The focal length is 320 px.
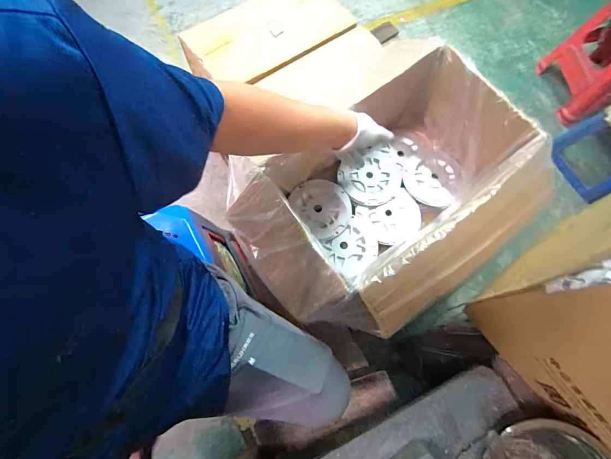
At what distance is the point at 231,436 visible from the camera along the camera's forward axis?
109.2 cm

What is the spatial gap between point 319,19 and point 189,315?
33.15 inches

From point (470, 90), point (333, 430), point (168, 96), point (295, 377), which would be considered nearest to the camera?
point (168, 96)

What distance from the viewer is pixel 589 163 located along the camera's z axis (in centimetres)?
130.0

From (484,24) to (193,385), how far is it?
194.5cm

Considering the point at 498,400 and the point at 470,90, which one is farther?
the point at 470,90

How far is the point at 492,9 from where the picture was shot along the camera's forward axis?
1.574 metres

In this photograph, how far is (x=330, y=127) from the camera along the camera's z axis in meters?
0.475

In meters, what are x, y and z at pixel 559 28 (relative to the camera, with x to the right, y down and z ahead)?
(1.235, -0.976, 1.563)

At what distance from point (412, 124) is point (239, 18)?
1.808ft

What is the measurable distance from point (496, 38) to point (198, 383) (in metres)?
1.906

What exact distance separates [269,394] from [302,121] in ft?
1.349

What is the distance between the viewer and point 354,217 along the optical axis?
687 mm

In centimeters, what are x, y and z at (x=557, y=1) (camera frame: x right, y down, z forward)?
(125.2, -113.1, 159.4)

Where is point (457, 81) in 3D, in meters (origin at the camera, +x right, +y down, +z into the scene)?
(0.291, -0.284, 0.617)

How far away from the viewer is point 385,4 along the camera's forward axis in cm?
162.7

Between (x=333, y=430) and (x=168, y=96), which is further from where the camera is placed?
(x=333, y=430)

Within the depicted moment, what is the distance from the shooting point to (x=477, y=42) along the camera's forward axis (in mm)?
1547

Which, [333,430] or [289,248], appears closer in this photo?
[289,248]

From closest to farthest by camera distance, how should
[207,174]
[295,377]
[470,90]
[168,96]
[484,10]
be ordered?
[168,96] → [295,377] → [470,90] → [207,174] → [484,10]

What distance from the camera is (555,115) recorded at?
1394 millimetres

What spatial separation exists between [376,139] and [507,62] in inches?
55.96

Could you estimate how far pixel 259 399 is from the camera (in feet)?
1.629
